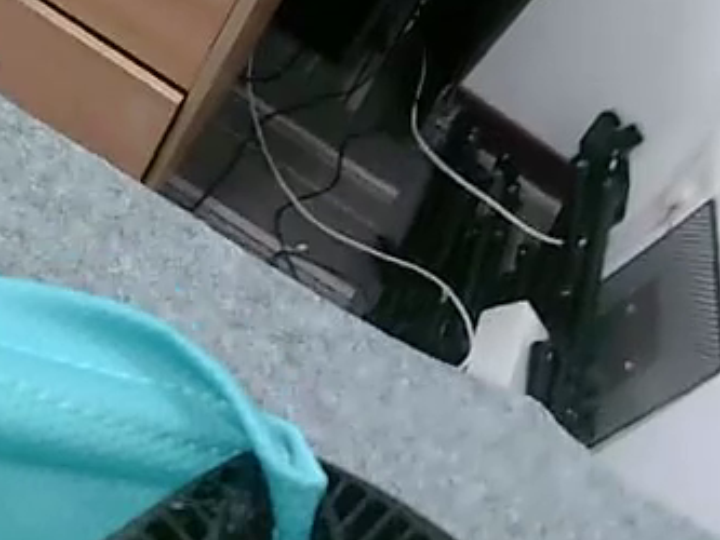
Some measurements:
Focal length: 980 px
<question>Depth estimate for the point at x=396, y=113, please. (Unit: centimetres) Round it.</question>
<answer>141cm</answer>
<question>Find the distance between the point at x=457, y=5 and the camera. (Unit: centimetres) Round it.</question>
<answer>128cm</answer>
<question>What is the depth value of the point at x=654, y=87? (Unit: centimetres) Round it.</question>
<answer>131cm</answer>
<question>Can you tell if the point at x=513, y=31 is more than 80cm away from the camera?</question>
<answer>yes</answer>
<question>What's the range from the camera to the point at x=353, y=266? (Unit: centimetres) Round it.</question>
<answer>123cm</answer>
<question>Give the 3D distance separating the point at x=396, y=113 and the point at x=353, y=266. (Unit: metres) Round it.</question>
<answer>0.29m</answer>
